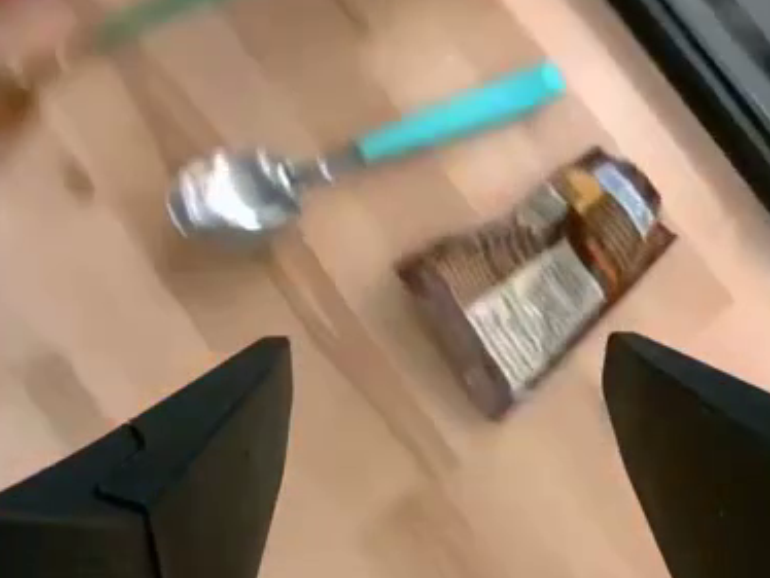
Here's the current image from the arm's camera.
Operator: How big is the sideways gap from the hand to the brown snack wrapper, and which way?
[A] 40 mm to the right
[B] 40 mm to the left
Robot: A
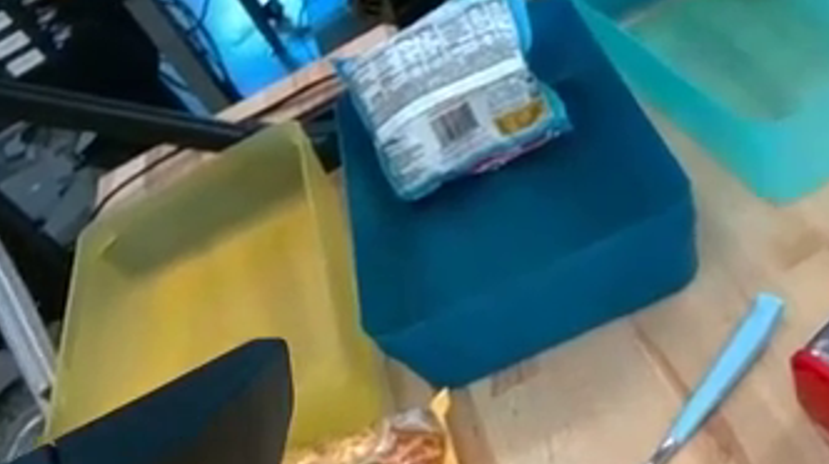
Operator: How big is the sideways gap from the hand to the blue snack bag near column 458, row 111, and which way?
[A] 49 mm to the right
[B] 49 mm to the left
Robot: B
